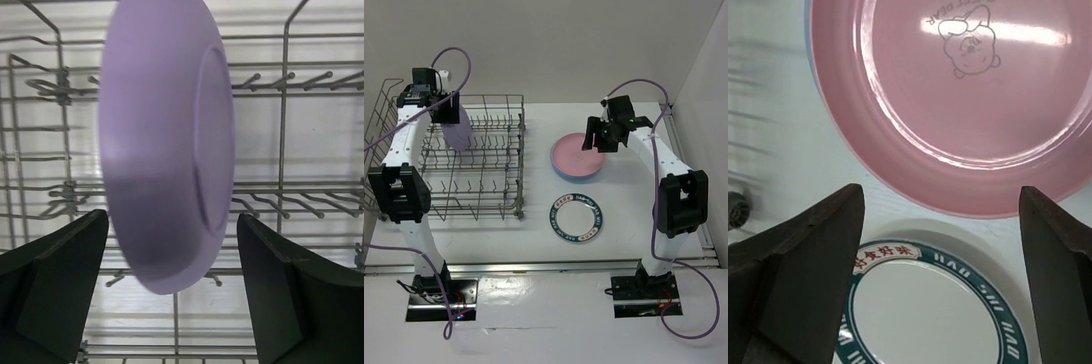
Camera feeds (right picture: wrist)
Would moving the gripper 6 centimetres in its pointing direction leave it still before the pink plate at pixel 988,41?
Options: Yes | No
Yes
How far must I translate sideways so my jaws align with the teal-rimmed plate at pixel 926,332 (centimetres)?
1.9 centimetres left
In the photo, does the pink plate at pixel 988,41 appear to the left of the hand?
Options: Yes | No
No
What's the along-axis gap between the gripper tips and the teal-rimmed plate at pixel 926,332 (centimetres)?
1.6 centimetres
